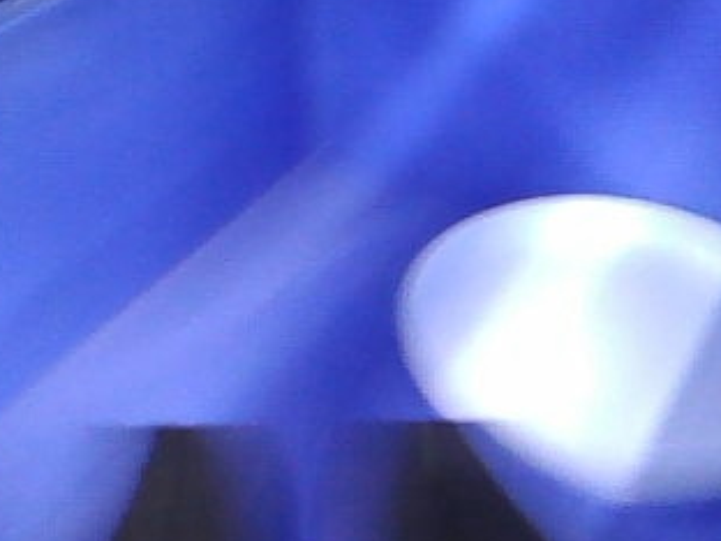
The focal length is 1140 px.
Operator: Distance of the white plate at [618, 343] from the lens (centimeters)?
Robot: about 51.2 centimeters
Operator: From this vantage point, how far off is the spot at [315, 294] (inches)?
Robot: about 21.7 inches
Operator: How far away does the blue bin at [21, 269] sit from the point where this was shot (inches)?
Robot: about 18.5 inches
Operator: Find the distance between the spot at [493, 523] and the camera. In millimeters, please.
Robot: about 95 millimeters
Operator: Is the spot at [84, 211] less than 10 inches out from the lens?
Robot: no
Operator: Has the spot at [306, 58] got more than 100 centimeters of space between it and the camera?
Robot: no
